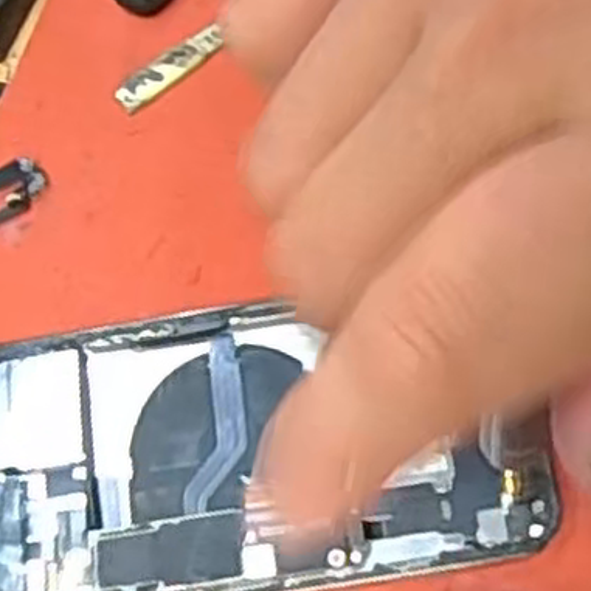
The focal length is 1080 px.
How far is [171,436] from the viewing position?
27.1cm

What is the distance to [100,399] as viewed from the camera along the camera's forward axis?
0.904 feet

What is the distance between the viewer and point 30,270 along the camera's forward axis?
0.297m

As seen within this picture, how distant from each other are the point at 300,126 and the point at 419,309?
0.041 m

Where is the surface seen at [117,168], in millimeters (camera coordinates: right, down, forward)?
(-52, -37, 308)

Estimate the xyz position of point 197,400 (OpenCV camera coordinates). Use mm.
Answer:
(-25, 26, 275)

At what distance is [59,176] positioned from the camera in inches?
12.15

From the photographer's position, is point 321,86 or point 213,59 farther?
point 213,59

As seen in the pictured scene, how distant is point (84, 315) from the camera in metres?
0.290

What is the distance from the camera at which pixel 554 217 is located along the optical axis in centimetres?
12.2

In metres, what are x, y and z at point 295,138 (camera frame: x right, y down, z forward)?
(0.000, -0.023, 0.155)

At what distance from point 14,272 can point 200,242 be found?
0.052 m

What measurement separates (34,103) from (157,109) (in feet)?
0.127

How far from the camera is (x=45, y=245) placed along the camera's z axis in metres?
0.300

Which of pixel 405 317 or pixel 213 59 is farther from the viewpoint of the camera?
pixel 213 59

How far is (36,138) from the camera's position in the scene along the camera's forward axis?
1.032 feet

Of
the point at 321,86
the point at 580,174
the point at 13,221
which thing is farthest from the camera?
the point at 13,221

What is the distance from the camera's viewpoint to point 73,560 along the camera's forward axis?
25.8 centimetres

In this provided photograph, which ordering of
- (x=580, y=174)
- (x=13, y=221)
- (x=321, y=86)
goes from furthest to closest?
1. (x=13, y=221)
2. (x=321, y=86)
3. (x=580, y=174)

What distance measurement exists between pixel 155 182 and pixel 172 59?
0.131 feet

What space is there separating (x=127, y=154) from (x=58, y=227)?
1.16 inches

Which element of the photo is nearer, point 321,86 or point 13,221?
point 321,86

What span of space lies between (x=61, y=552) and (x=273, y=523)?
51 millimetres
